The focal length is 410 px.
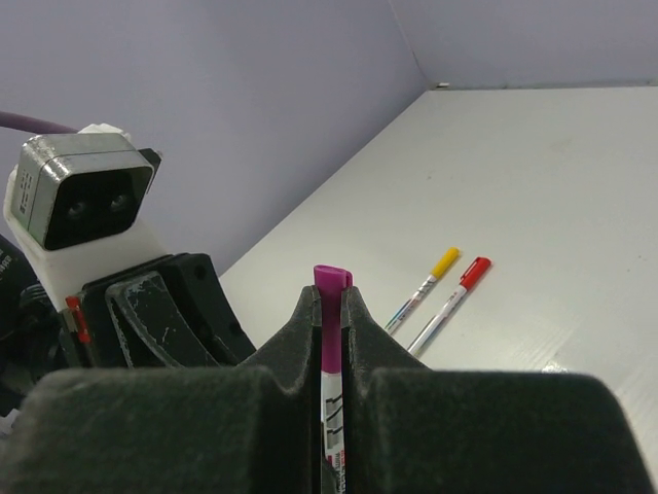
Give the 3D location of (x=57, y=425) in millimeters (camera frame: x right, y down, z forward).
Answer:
(-23, 14, 32)

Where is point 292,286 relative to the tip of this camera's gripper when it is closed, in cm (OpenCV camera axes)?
(-6.2, 3.4, 43.7)

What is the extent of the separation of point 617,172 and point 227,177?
57.5cm

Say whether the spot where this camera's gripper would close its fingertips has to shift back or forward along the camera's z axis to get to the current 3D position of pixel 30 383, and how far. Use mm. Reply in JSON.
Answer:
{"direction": "forward", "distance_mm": 67}

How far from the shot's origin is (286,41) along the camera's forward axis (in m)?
0.692

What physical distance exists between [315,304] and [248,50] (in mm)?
664

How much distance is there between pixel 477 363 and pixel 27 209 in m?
0.333

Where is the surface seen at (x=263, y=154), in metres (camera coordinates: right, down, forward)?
(-0.131, -0.178, 0.736)

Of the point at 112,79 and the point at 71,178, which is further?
the point at 112,79

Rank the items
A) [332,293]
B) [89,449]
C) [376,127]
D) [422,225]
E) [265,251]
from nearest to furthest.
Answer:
[89,449], [332,293], [422,225], [265,251], [376,127]

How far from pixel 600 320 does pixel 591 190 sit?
16.2 cm

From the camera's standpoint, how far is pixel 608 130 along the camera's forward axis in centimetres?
46.6

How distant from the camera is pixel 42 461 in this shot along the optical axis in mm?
31

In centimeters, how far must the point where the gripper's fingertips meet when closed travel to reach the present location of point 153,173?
9.8

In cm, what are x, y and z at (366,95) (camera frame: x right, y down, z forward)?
(6.1, -31.0, 79.6)

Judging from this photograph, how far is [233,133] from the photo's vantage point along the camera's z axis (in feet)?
2.295

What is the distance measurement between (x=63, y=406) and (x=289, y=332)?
0.220 feet

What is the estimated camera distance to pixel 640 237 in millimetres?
353

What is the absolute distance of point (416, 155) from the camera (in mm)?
659

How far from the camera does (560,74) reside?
23.59 inches

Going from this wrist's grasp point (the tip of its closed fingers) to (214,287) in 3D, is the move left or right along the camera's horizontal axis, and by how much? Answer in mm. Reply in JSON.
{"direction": "left", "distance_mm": 59}

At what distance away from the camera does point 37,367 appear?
20.9 centimetres

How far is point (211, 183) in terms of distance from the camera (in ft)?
2.327

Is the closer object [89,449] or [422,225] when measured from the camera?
[89,449]

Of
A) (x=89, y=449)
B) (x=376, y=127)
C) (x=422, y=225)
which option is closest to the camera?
(x=89, y=449)

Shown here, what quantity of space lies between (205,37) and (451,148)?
1.396 ft

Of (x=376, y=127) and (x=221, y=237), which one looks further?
(x=376, y=127)
